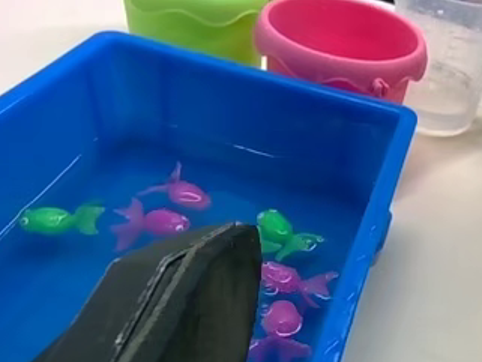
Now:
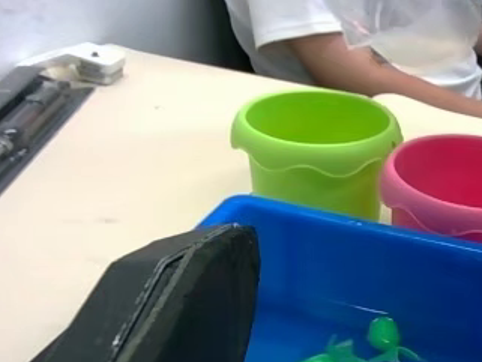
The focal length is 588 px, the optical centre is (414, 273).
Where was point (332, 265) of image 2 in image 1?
[203, 104]
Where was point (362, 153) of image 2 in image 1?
[238, 4]
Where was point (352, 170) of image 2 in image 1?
[228, 19]
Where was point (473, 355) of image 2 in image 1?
[335, 194]
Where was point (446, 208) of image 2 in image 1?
[312, 55]
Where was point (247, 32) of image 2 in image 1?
out of view
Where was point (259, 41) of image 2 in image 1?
out of view
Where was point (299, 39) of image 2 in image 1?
out of view
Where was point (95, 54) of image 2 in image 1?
out of view
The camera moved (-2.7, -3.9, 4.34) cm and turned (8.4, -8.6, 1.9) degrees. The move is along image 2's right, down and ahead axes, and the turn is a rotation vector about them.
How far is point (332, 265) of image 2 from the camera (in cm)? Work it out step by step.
Same point in image 1: (203, 104)
Lens distortion: small
Without the rotation = (203, 104) rotated by (-8.4, 8.6, -1.9) degrees = (299, 204)
Disparity in y = 204 - 265 = -61 px
Pixels from centre = 204 - 273 = -69 px
Depth = (focal length * move down - pixels from centre * move ahead) / disparity = (588 * (-3.9) - (-69) * 4.34) / (-61) = (-2293.2 - (-299.46)) / (-61) = -1993.74 / (-61) = 32.7 cm
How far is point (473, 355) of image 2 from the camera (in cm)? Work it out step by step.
Same point in image 1: (335, 194)
Lens distortion: small
Without the rotation = (335, 194) rotated by (-8.4, 8.6, -1.9) degrees = (423, 282)
Disparity in y = 282 - 355 = -73 px
Pixels from centre = 282 - 273 = 9 px
Depth = (focal length * move down - pixels from centre * move ahead) / disparity = (588 * (-3.9) - 9 * 4.34) / (-73) = (-2293.2 - 39.06) / (-73) = -2332.26 / (-73) = 31.9 cm
